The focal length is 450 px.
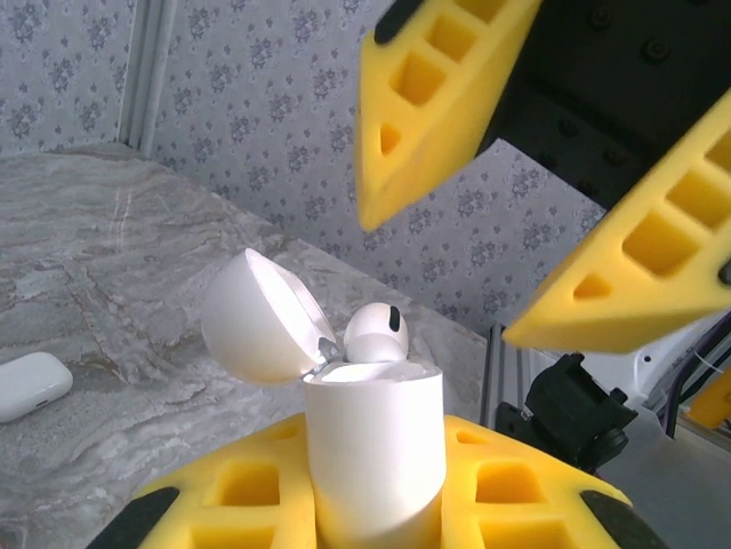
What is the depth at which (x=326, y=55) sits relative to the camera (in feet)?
2.26

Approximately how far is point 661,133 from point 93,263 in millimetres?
534

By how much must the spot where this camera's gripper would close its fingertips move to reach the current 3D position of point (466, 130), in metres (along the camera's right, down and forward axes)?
(0.024, -0.073, 0.025)

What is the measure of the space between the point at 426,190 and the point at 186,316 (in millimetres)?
422

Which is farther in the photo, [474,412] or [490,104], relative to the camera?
[474,412]

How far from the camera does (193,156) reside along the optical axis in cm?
81.6

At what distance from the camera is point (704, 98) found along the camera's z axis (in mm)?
108

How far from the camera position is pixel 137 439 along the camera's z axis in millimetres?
346

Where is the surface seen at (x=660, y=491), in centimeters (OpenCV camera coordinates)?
(36.5, 27.2, 55.8)

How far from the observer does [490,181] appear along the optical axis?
689mm

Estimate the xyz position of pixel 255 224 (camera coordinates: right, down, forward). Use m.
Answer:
(-0.184, -0.080, 0.714)

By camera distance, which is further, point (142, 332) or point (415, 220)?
point (415, 220)

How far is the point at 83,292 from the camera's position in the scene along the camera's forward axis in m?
0.45

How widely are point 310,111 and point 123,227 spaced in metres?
0.34

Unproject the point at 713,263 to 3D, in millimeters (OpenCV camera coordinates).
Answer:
(61, -2, 79)

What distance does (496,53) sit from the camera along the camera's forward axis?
97mm

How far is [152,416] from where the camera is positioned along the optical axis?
1.204 ft

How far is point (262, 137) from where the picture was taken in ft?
2.52

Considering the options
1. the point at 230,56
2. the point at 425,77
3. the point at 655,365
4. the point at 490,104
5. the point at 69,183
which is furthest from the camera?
the point at 230,56

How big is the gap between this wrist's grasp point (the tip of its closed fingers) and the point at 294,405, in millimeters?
366

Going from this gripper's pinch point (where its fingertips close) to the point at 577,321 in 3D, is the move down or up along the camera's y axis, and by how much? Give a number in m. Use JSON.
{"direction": "up", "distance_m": 0.027}

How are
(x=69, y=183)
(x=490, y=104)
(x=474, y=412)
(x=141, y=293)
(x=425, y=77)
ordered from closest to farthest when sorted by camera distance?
(x=425, y=77) → (x=490, y=104) → (x=141, y=293) → (x=474, y=412) → (x=69, y=183)

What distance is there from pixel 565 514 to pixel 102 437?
1.216 feet

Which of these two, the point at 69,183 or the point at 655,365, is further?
the point at 69,183

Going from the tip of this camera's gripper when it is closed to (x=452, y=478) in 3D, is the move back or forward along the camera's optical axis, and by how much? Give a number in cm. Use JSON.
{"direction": "back", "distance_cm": 2.5}

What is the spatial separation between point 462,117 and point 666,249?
52 mm

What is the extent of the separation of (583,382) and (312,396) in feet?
1.34
